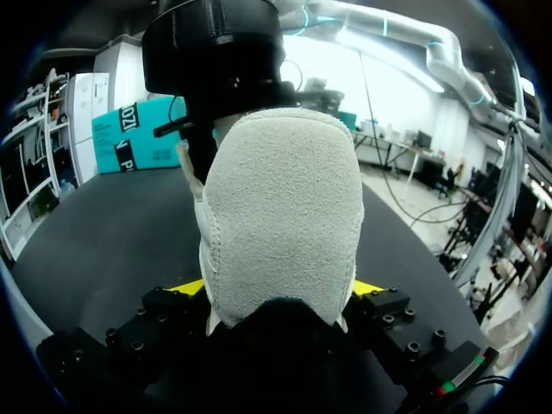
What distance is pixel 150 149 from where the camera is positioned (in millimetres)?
310

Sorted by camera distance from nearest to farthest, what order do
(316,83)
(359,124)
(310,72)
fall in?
1. (316,83)
2. (310,72)
3. (359,124)

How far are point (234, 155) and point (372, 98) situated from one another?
12.176ft

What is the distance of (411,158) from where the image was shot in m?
3.160

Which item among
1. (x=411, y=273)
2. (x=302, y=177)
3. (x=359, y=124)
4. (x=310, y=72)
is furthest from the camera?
(x=359, y=124)

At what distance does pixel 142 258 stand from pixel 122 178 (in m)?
0.289

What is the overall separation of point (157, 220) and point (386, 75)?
13.473 ft

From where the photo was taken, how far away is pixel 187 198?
0.790 ft

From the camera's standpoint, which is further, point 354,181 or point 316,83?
point 316,83

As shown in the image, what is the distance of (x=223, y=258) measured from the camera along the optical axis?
0.205 feet

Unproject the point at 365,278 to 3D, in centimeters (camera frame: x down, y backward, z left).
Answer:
(6.3, -14.8, -8.3)

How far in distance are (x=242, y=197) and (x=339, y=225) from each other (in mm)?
35

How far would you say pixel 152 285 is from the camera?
0.383ft

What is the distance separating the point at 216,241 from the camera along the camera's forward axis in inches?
2.47

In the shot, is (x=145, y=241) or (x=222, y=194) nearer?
(x=222, y=194)

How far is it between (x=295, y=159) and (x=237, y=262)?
4.1cm

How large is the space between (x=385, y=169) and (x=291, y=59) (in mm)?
2833

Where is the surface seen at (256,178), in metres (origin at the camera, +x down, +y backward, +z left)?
(-0.011, -0.061, 0.007)

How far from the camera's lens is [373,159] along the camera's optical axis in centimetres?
324.1

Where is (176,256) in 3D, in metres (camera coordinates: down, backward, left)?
(0.043, -0.149, 0.094)

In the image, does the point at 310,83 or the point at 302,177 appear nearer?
the point at 302,177

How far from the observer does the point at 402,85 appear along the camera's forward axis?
2.379 m

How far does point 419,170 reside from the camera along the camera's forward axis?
3.214 m
